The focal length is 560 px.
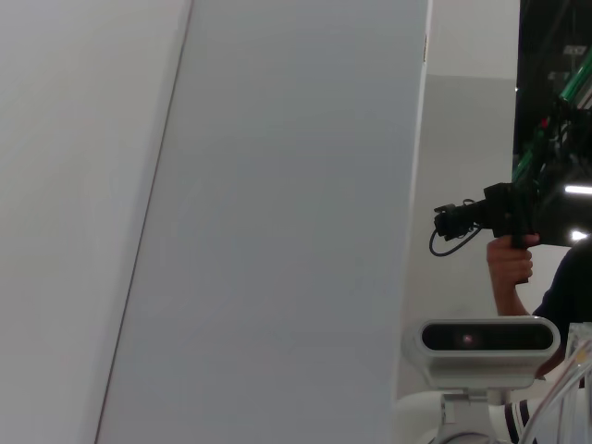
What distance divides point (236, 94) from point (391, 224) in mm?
314

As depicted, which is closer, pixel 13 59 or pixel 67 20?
pixel 13 59

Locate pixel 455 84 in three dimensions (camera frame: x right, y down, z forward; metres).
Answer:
(0.549, -0.465, 1.882)

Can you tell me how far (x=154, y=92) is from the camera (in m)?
0.833

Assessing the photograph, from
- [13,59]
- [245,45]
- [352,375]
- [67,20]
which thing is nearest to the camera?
[13,59]

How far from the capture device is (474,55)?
191.5cm

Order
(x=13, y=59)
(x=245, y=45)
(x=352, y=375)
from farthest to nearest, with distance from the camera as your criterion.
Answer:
(x=245, y=45)
(x=352, y=375)
(x=13, y=59)

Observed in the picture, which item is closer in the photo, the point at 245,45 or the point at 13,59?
the point at 13,59

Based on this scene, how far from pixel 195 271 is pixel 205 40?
0.379m

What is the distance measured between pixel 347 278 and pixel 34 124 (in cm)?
43.2

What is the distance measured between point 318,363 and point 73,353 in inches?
12.17

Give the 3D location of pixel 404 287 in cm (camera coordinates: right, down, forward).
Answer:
(15.6, 8.6, 76.9)

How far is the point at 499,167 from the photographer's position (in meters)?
1.790

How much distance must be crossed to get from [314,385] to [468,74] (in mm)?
1468

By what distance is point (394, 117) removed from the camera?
0.833 m

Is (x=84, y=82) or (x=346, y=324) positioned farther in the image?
(x=346, y=324)

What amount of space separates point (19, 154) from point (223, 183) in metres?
0.326

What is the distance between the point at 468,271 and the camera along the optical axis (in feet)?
5.588

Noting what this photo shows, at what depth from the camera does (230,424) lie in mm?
750

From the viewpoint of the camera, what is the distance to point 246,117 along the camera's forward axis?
86.3 cm

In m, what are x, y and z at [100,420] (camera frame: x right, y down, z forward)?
(-0.257, 0.267, 0.773)

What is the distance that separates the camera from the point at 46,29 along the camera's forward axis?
58.0cm

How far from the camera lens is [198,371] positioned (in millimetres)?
773
